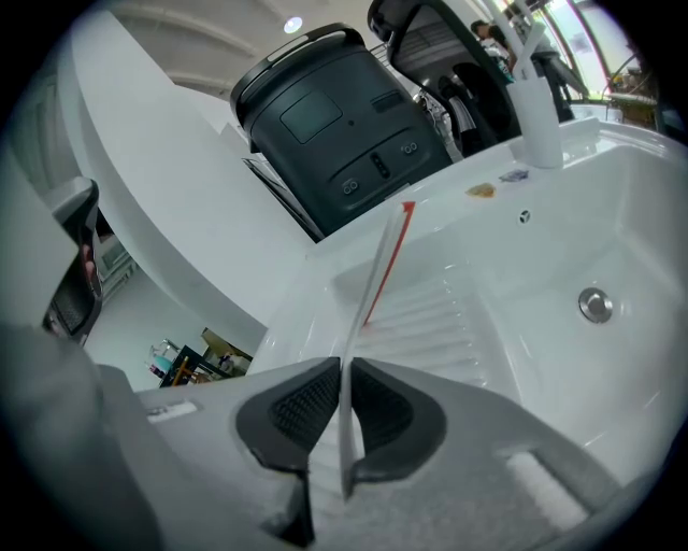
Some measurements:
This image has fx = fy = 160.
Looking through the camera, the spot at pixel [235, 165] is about 25.3 centimetres away.
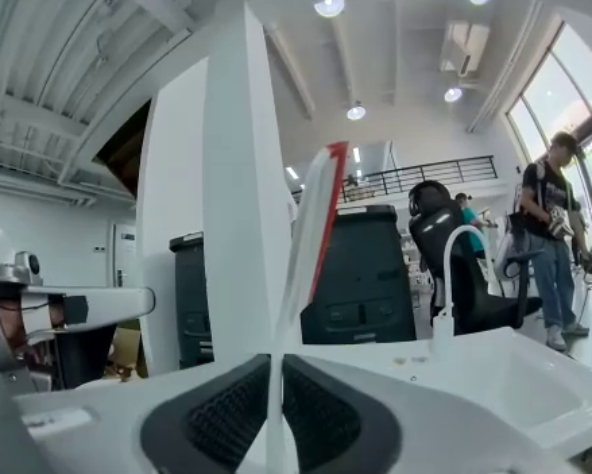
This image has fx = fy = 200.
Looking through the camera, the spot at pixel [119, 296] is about 12.1 centimetres away.
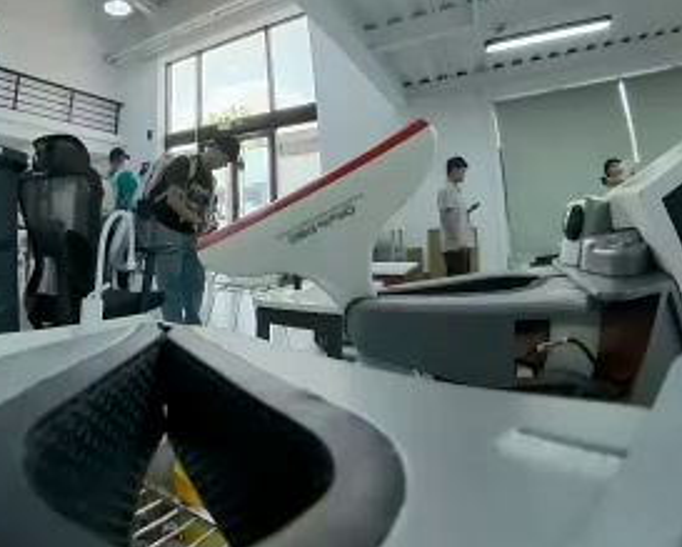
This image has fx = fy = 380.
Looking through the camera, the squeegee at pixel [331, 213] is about 20.3 centimetres away.
